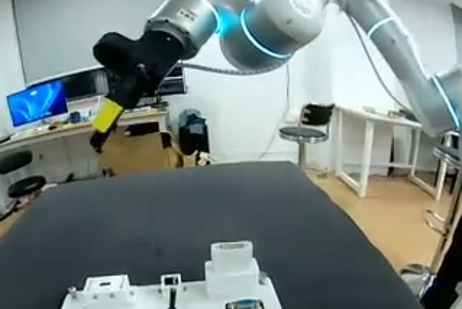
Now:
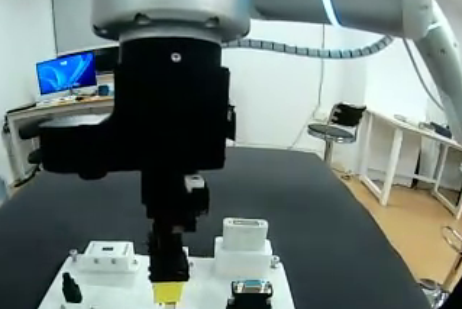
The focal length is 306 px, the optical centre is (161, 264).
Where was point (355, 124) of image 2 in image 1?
[326, 122]
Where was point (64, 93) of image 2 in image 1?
[36, 123]
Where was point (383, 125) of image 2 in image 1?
[353, 118]
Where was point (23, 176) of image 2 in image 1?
[5, 210]
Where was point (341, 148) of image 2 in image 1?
[314, 148]
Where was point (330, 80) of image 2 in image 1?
[297, 81]
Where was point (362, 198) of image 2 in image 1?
[340, 197]
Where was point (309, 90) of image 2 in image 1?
[277, 94]
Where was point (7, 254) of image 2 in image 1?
[7, 297]
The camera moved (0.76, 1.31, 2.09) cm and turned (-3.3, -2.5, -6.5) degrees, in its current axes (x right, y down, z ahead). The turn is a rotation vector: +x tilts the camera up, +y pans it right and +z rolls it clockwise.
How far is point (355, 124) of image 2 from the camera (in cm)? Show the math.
Same point in image 1: (326, 122)
Lens distortion: too large to triangulate
Depth ≈ 172.6 cm
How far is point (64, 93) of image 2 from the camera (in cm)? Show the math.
Same point in image 1: (36, 123)
Lens distortion: too large to triangulate
Depth ≈ 258.9 cm
